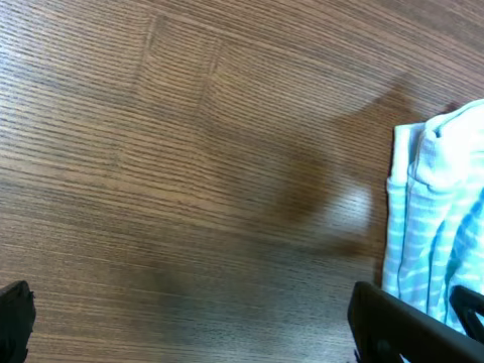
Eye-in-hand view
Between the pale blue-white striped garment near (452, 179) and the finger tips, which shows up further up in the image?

the pale blue-white striped garment near (452, 179)

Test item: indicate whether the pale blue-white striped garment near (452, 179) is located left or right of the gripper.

right

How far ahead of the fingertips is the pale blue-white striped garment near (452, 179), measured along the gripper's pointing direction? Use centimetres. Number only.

11.0

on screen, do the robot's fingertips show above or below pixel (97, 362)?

above

